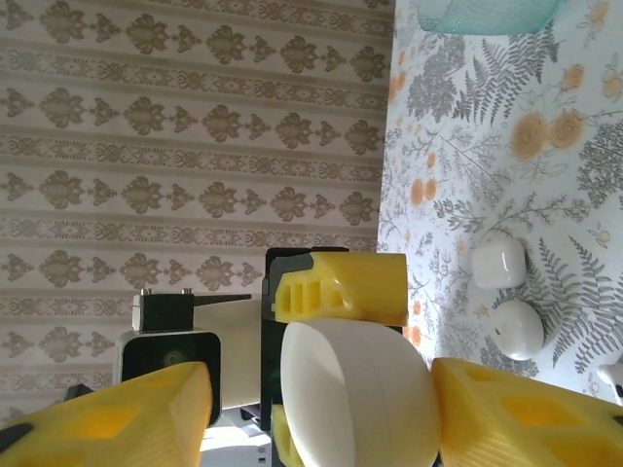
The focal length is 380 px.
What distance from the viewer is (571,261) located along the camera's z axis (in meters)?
0.284

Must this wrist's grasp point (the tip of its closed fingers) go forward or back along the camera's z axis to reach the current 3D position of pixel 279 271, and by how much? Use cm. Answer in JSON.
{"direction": "forward", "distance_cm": 6.3}

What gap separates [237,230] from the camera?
732mm

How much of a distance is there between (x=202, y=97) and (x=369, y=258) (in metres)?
0.665

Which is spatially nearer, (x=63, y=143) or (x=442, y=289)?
(x=442, y=289)

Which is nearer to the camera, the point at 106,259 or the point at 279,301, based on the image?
the point at 279,301

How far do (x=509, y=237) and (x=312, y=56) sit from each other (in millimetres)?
544

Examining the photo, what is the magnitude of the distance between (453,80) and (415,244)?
0.727 feet

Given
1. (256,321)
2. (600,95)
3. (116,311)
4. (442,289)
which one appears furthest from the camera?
(116,311)

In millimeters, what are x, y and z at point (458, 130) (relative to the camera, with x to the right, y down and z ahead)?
(171, -121, 446)

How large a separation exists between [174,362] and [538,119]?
0.337 metres

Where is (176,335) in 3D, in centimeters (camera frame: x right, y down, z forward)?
(-5.8, 4.3, 15.9)

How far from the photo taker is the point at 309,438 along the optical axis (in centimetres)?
9.1

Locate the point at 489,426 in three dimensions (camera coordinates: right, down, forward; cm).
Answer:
(2.9, 3.3, 6.3)

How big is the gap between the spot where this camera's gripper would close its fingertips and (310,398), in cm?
0.5

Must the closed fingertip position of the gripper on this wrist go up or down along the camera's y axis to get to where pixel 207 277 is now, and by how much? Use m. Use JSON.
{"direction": "down", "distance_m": 0.050}

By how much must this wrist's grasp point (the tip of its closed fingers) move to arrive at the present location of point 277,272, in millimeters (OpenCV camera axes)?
(-16, -19, 65)

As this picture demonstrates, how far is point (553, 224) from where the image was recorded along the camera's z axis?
303 mm

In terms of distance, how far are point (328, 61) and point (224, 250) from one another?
41.5 centimetres

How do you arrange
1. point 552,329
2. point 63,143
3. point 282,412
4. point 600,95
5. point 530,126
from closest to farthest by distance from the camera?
point 282,412, point 600,95, point 552,329, point 530,126, point 63,143

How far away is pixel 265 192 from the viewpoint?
0.734 metres

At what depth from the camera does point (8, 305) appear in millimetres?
674

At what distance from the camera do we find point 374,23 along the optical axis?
73.8cm

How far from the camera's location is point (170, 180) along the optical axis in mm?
700

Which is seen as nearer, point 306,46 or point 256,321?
point 256,321

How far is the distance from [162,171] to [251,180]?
0.536 feet

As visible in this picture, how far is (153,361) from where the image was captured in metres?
0.152
